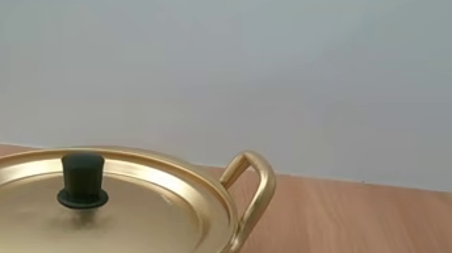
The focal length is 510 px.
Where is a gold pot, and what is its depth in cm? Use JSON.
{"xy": [68, 232], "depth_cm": 26.1}
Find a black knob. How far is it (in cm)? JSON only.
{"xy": [83, 193], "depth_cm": 28.3}
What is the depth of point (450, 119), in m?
0.466
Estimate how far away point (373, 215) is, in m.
0.448
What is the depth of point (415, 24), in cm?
42.5
